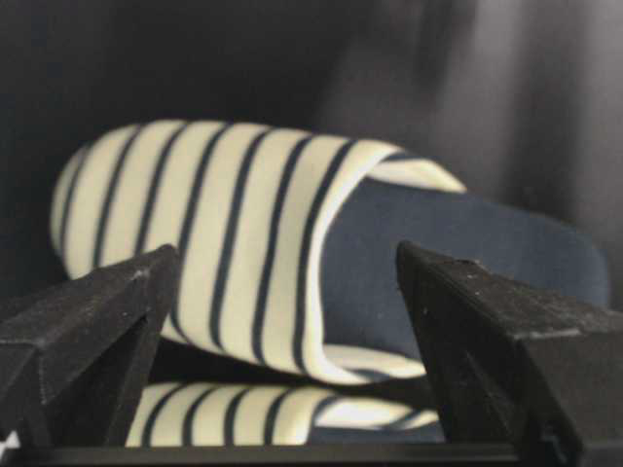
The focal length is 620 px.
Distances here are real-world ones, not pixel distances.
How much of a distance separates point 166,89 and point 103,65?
0.036 meters

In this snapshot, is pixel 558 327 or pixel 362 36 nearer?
pixel 558 327

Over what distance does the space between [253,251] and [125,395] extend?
0.144 m

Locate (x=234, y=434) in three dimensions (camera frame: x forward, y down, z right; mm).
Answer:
(272, 90, -29)

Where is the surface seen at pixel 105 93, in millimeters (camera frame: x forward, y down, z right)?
(322, -71, -101)

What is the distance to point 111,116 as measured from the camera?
1.061 ft

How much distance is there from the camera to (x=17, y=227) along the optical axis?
1.097 ft

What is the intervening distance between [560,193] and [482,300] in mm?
216

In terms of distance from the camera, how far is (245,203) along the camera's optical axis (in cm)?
27.3

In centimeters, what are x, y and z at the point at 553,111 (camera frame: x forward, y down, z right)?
(29.7, -5.7, 12.2)

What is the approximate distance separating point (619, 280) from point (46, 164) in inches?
11.67

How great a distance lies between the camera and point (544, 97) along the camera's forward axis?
0.974 feet

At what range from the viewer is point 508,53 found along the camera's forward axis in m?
0.297

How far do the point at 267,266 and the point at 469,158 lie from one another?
11.4cm

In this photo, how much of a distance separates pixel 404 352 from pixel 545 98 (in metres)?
0.139

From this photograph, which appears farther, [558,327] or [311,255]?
[311,255]

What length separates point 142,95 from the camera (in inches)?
12.65

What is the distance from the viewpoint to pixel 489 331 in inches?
3.85

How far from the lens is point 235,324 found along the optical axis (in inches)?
10.89

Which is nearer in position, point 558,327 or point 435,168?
point 558,327

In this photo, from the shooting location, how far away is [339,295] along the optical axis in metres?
0.295
